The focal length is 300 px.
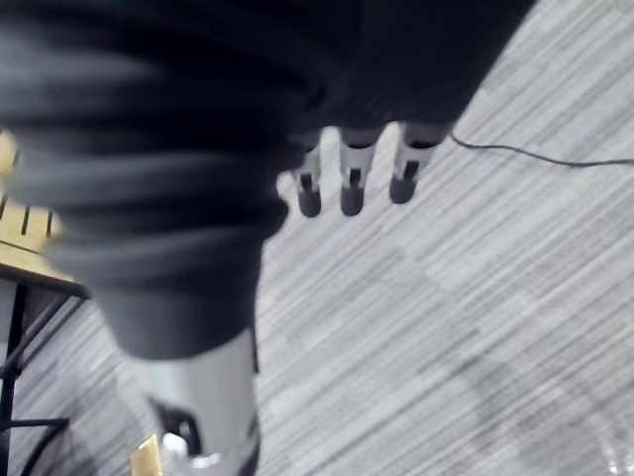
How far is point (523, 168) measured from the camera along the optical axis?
58.1 centimetres

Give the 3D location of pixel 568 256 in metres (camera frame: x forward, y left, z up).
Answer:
(0.501, -0.436, -0.011)

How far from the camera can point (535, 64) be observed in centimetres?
62.7

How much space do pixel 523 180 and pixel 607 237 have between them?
6.44 inches

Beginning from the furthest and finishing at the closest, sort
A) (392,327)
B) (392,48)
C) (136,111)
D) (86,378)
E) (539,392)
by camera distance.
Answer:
(86,378), (392,327), (539,392), (392,48), (136,111)

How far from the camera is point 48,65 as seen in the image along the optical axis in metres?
0.042

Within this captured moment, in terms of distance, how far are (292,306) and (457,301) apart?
1.240 feet

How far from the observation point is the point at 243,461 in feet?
0.294

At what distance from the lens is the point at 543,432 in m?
0.445

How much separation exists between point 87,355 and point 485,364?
1406 mm

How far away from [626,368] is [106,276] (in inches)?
25.10

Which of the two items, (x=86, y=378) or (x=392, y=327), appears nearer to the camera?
(x=392, y=327)

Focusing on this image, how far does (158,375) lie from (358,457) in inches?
24.97

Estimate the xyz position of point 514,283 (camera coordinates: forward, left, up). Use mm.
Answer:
(528, -363, -59)

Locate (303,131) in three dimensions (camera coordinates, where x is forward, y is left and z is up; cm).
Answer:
(7.4, 0.1, 2.9)

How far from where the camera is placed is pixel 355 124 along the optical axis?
8.8 centimetres

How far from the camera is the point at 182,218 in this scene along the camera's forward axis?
55 mm

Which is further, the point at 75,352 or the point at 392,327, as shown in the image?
the point at 75,352

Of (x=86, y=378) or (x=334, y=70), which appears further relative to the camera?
(x=86, y=378)

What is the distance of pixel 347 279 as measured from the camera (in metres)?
0.704

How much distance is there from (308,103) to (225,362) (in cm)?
6.0

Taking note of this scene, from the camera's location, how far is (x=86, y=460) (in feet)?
3.317

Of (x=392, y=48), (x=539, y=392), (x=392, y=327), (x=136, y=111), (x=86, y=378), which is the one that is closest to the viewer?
(x=136, y=111)
